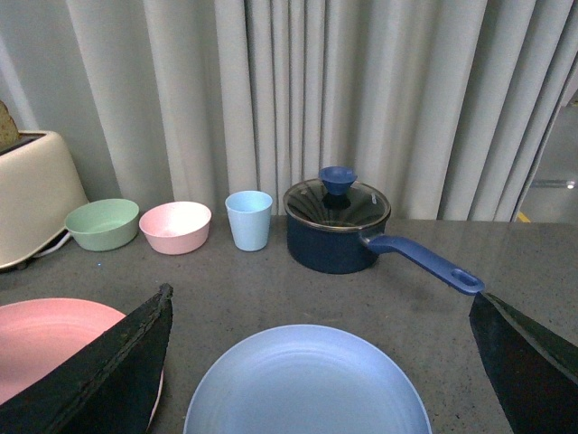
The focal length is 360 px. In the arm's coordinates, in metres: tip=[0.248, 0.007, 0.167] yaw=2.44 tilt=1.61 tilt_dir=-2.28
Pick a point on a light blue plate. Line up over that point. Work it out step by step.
Light blue plate: pixel (307, 384)
Going straight down, the gripper lands: below the picture
Error right in the picture ≈ 0.004 m
Error up in the picture ≈ 0.181 m
Picture right, in the arm's axes = (cos(yaw), sin(yaw)) = (cos(2.44), sin(2.44)) = (-0.764, 0.645)
Picture up, in the arm's axes = (-sin(yaw), cos(yaw)) = (-0.645, -0.764)
Move = error right · picture right + error up · picture up = 0.004 · (-0.764, 0.645) + 0.181 · (-0.645, -0.764) = (-0.120, -0.136) m
New position = tip + move = (0.248, 0.007) + (-0.120, -0.136) = (0.128, -0.129) m
Length of the move = √((-0.120)² + (-0.136)²) = 0.181 m
Lined up before the move (within 0.02 m)? 0.181 ≥ 0.02, so no
